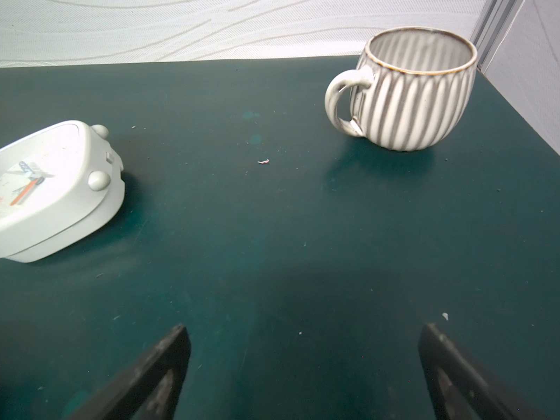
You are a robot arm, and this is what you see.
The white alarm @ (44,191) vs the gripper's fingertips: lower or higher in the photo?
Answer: higher
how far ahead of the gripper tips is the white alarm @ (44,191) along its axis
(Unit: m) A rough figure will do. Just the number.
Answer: 0.10
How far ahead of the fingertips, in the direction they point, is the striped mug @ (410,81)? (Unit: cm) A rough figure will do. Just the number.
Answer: 15
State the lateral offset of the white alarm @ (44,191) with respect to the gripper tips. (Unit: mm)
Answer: left by 188
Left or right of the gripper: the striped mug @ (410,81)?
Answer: right
